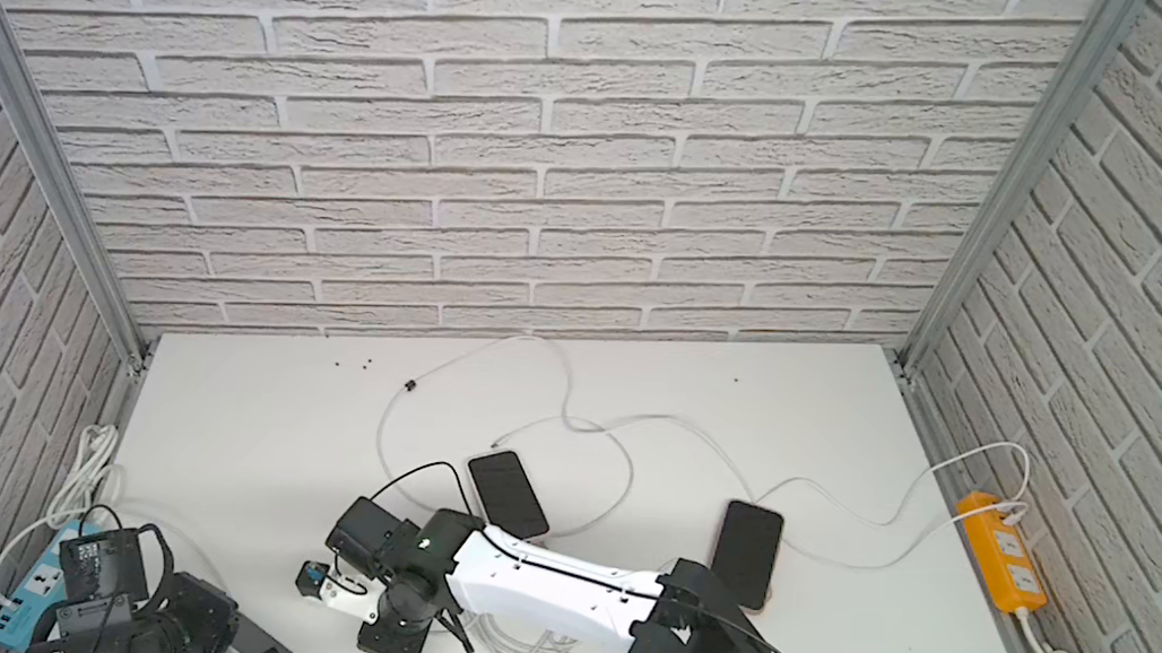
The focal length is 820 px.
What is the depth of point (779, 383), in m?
1.19
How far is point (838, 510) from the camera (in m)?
1.05
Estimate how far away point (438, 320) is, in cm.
122.6
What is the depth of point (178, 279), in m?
1.17
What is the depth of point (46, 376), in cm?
103.4
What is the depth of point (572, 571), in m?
0.63
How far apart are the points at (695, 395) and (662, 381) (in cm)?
5.2
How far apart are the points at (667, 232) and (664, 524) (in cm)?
39.1
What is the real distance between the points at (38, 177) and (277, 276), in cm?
31.1
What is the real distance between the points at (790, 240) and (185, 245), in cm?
82.5
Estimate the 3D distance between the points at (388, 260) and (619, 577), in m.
0.67
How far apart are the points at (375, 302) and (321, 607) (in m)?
0.51
